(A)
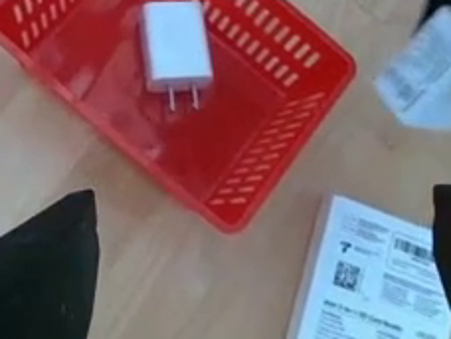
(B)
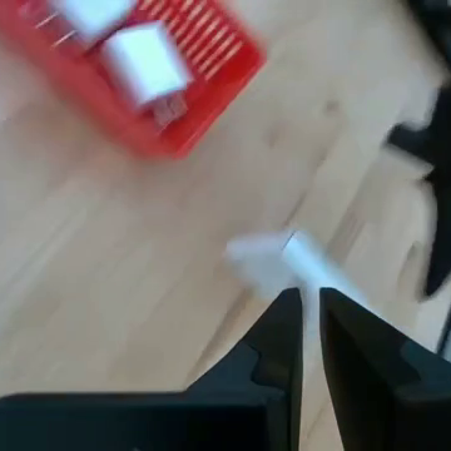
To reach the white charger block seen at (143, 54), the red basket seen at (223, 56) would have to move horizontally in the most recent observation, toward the left.
